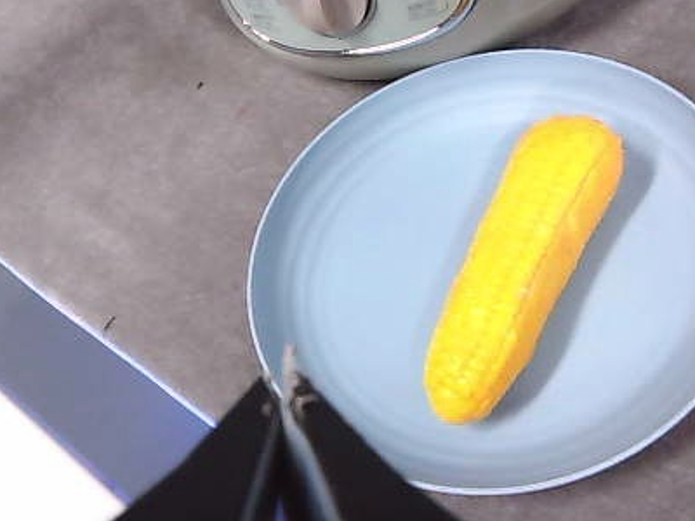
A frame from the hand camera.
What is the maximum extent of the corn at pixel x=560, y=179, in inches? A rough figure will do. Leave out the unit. 5
